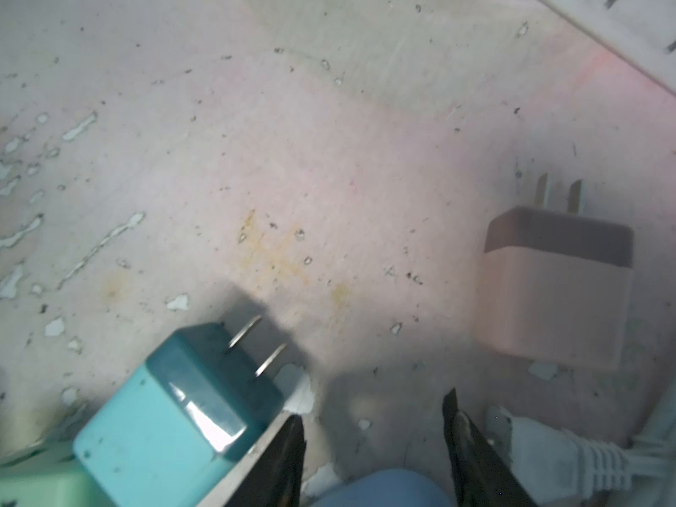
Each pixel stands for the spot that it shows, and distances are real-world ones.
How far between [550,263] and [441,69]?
91 millimetres

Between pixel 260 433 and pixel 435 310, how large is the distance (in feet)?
0.237

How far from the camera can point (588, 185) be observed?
0.360ft

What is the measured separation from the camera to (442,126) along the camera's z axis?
4.72 inches

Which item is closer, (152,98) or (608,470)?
(608,470)

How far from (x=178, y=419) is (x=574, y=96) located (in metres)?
0.187

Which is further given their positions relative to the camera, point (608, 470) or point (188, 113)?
point (188, 113)

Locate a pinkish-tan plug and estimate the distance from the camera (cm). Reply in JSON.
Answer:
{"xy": [557, 289], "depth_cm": 8.2}

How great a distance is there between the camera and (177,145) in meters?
0.130

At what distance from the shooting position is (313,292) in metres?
0.115

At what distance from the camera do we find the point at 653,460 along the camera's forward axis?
0.279 feet

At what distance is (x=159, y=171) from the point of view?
129 millimetres

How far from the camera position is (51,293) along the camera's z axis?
126 mm

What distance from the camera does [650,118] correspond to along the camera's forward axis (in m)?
0.111

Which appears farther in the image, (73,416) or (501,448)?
(73,416)

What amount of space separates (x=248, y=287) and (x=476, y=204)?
0.099 metres

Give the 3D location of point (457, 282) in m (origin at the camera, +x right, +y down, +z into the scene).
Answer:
(0.049, 0.011, 0.110)

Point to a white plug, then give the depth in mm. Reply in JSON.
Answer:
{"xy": [573, 457], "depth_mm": 87}

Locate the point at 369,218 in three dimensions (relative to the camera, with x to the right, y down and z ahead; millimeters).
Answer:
(14, -13, 117)
